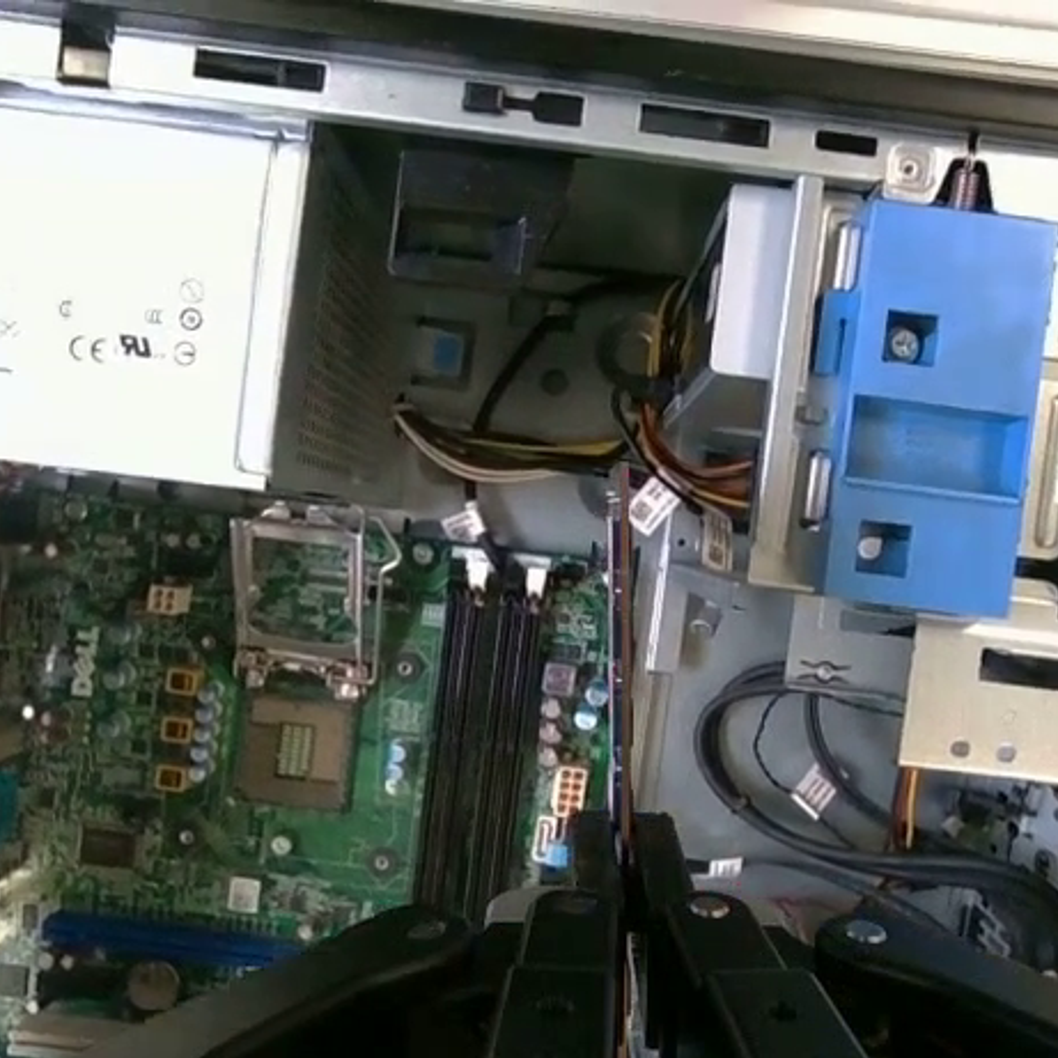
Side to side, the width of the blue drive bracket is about 42 mm.
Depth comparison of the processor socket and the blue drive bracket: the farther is the processor socket.
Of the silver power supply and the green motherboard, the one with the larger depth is the green motherboard.
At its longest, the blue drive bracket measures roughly 82 mm.
